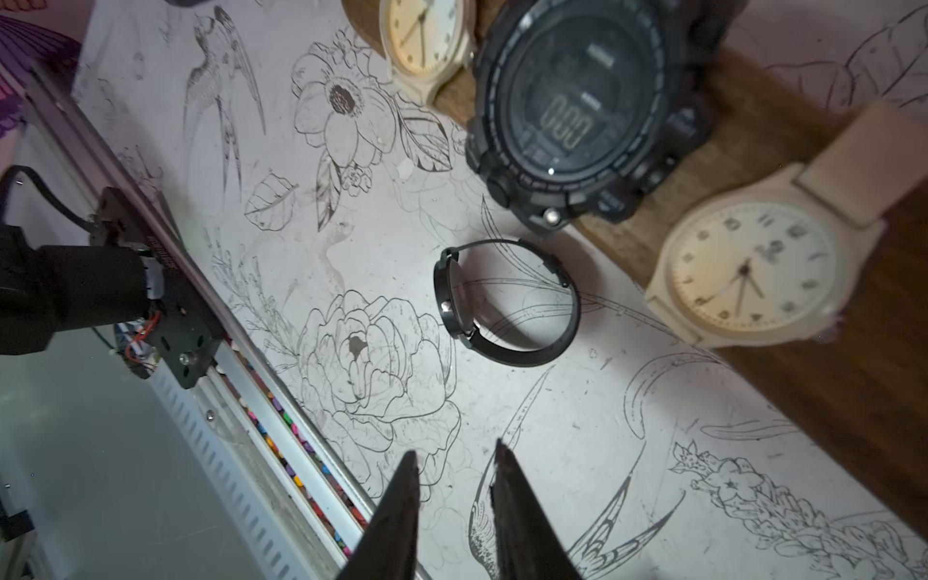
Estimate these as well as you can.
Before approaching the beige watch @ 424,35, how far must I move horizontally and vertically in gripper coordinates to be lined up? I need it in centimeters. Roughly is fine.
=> 1 cm to the left and 11 cm up.
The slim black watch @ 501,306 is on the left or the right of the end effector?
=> Right.
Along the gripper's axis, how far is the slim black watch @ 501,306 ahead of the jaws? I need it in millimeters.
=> ~96 mm.
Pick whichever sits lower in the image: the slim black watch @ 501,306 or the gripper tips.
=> The gripper tips.
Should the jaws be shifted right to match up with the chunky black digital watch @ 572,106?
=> Yes.
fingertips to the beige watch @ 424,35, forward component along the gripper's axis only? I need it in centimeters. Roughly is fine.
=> ~5 cm.
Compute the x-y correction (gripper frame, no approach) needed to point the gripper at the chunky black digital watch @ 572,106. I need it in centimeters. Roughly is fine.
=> 3 cm to the right and 9 cm up.
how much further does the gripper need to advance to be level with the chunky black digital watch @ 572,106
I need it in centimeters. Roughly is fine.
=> ~2 cm.
